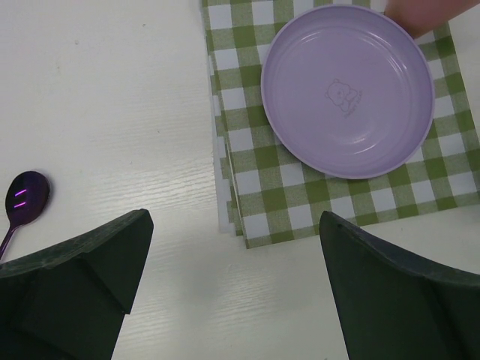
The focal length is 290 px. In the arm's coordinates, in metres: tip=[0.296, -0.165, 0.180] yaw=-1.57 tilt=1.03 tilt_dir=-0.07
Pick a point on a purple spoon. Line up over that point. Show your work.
Purple spoon: pixel (28, 191)
Where the gripper would land: (223, 218)
Error right in the picture ≈ -0.189 m
Error up in the picture ≈ 0.024 m
Picture right, in the arm's axes = (cos(yaw), sin(yaw)) = (cos(-1.57), sin(-1.57)) = (0.001, -1.000)
Picture up, in the arm's axes = (-sin(yaw), cos(yaw)) = (1.000, 0.001)
Move = error right * picture right + error up * picture up = -0.189 * (0.001, -1.000) + 0.024 * (1.000, 0.001) = (0.024, 0.189) m
Goal = tip + move = (0.296, -0.165) + (0.024, 0.189) = (0.320, 0.024) m
Length of the move = sqrt(0.024^2 + 0.189^2) = 0.191 m
Lined up before moving (within 0.02 m)? 0.191 >= 0.02, so no
